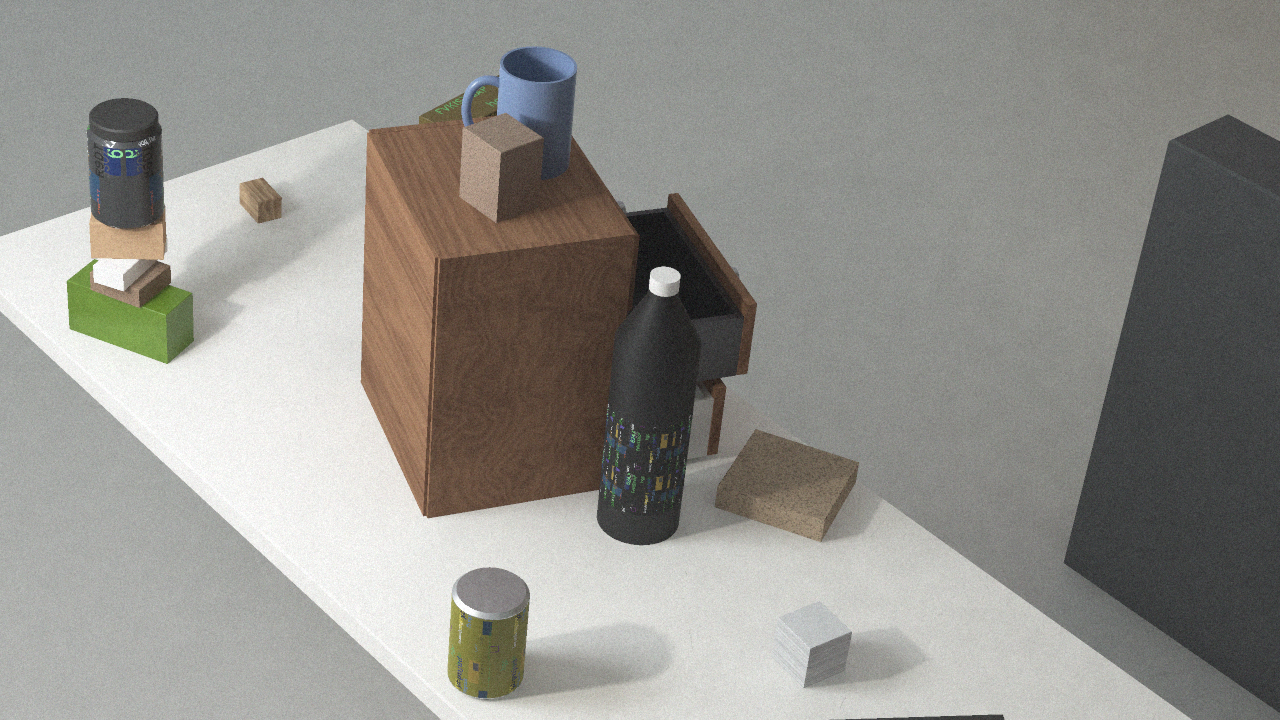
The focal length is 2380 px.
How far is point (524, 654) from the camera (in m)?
2.29
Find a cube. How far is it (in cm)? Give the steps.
Position in the image: (811, 644)
Opposite edges: (782, 616), (840, 671)
Apparent size = sqrt((840 - 782)^2 + (671 - 616)^2) = 80 px
Physical size ≈ 8.1 cm
Distance = focal length * physical size / apparent size = 2380 * 8.1 / 80 = 241.0 cm
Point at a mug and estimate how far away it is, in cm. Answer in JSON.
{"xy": [535, 99], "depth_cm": 239.8}
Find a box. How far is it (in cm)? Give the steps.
Position in the image: (501, 167)
Opposite edges: (498, 222), (504, 113)
Apparent size = sqrt((504 - 498)^2 + (222 - 113)^2) = 109 px
Physical size ≈ 11.0 cm
Distance = focal length * physical size / apparent size = 2380 * 11.0 / 109 = 240.2 cm
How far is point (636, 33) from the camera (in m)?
5.39
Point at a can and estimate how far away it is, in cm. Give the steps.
Position in the image: (488, 632)
Opposite edges: (484, 698), (492, 567)
Apparent size = sqrt((492 - 484)^2 + (698 - 567)^2) = 131 px
Physical size ≈ 12.7 cm
Distance = focal length * physical size / apparent size = 2380 * 12.7 / 131 = 230.7 cm
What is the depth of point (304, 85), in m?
5.06
